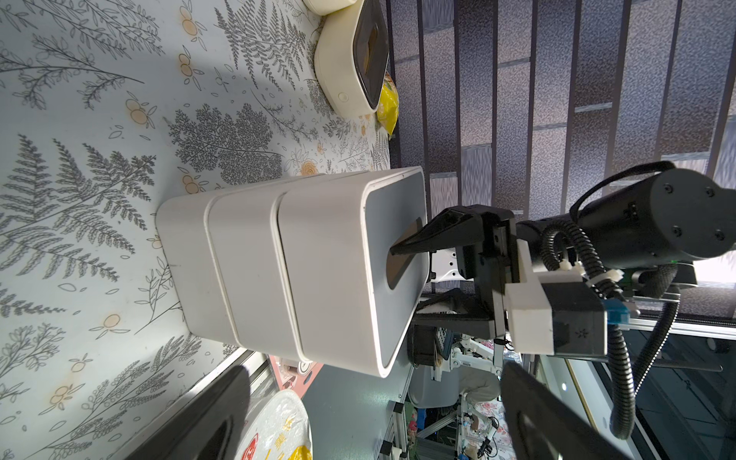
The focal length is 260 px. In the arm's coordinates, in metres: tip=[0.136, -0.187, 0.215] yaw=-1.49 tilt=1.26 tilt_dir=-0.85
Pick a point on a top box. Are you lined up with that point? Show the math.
Top box: pixel (331, 259)
Spot straight below the gripper: (90, 329)
Gap right in the image ≈ 0.037 m
Gap up in the image ≈ 0.041 m
Image right, in the arm's axes = (cos(yaw), sin(yaw)) = (cos(-1.49), sin(-1.49)) = (0.081, -0.997)
Image up, in the arm's axes = (-sin(yaw), cos(yaw)) = (0.997, 0.081)
Move = gap right × image right + gap up × image up = 0.037 × (0.081, -0.997) + 0.041 × (0.997, 0.081) = (0.044, -0.034) m
Goal = tip + move = (0.136, -0.187) + (0.044, -0.034) = (0.180, -0.221) m
Length of the move = √(0.044² + (-0.034)²) = 0.056 m
Lined up (within 0.02 m)? 0.056 ≥ 0.02, so no
